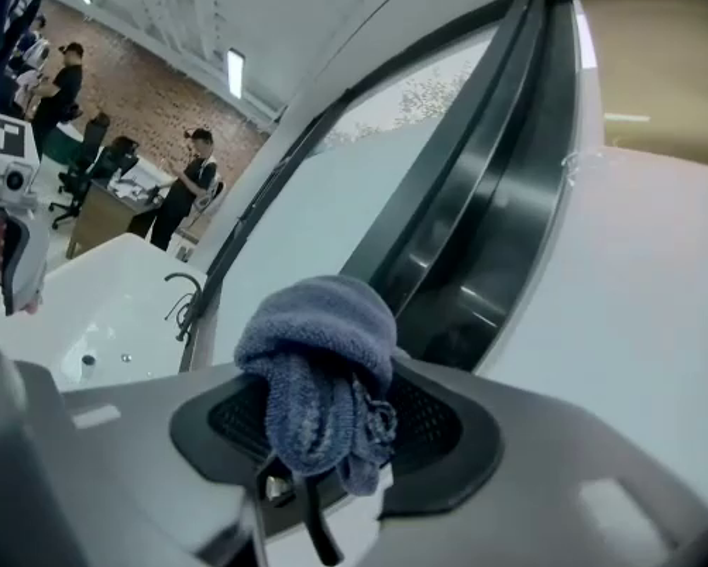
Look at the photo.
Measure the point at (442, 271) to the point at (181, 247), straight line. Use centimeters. ~352.3cm
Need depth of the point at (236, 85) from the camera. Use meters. Its depth is about 1.840m.
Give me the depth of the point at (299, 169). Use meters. Roughly 1.451m.
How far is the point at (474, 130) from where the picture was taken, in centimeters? I'd say 23.5cm.
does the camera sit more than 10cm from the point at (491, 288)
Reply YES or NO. YES.
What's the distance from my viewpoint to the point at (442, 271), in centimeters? I'd say 21.9cm.
